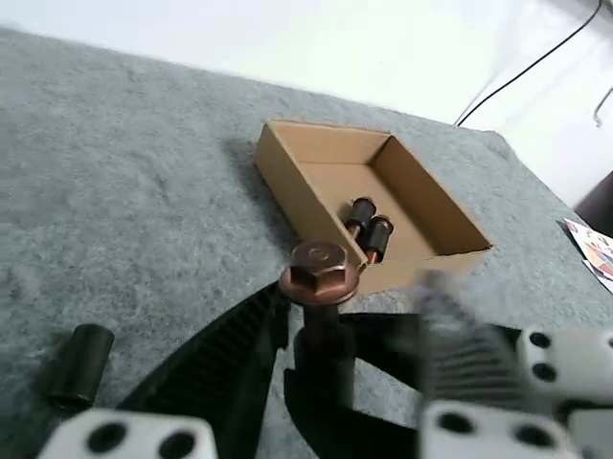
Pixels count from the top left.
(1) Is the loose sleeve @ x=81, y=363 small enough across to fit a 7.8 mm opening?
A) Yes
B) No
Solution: B
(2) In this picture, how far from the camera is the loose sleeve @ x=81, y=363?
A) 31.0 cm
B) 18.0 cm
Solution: B
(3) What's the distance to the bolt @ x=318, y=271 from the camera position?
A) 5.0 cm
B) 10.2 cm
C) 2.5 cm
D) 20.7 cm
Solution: B
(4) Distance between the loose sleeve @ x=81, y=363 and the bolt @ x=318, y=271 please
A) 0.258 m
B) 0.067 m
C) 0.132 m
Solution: C
